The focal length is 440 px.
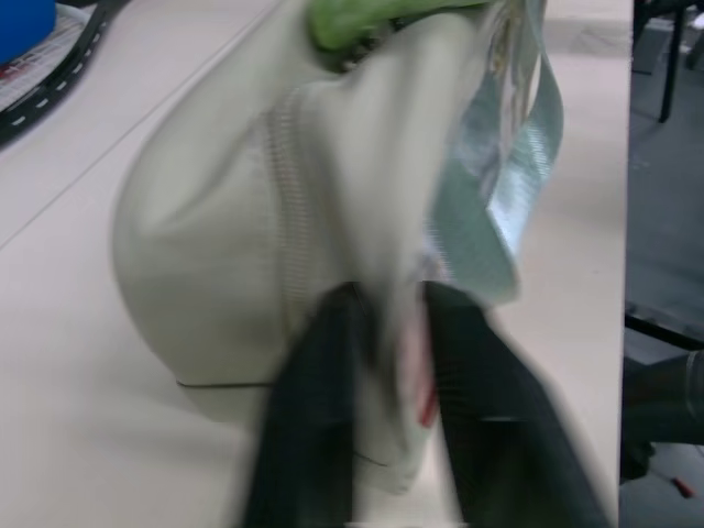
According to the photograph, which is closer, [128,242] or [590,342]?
[128,242]

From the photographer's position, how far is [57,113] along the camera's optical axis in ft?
1.272

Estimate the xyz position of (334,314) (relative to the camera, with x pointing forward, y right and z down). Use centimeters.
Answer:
(8.2, -0.3, 0.9)

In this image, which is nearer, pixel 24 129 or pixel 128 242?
pixel 128 242

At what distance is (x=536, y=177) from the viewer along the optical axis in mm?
222

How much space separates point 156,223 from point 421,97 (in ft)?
0.233

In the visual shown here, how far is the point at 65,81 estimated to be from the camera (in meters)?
0.396

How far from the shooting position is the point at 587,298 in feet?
0.784

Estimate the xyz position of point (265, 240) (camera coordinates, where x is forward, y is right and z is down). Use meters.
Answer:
(0.106, -0.021, -0.006)

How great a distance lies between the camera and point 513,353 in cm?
7.4

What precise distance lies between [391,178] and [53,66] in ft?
1.569

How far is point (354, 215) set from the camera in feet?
0.305

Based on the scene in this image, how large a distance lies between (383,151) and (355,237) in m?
0.020

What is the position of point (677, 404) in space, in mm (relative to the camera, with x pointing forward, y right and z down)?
(437, 332, 142)

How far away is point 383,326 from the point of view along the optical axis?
9.4 centimetres

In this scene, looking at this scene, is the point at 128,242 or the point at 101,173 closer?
the point at 128,242

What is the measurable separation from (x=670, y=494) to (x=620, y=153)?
0.811 m

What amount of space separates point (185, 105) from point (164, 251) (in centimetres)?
4.5

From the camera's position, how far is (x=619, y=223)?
0.272 meters

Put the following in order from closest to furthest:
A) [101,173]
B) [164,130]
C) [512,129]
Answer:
[164,130] → [512,129] → [101,173]

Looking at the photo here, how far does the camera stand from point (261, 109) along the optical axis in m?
0.120

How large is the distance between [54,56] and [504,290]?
1.637 feet

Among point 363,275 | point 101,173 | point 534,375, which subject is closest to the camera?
point 534,375
